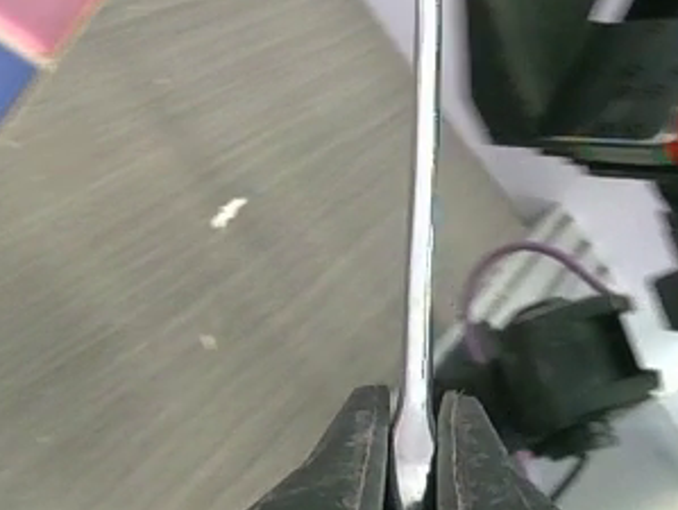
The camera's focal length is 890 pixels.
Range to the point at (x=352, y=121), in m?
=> 0.680 metres
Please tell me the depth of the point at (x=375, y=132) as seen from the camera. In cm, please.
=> 69.2 centimetres
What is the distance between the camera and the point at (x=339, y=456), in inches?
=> 4.3 inches
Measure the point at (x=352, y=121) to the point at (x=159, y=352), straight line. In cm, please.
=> 27.5 centimetres
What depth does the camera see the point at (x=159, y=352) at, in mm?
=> 477 millimetres
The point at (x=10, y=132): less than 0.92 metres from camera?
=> yes
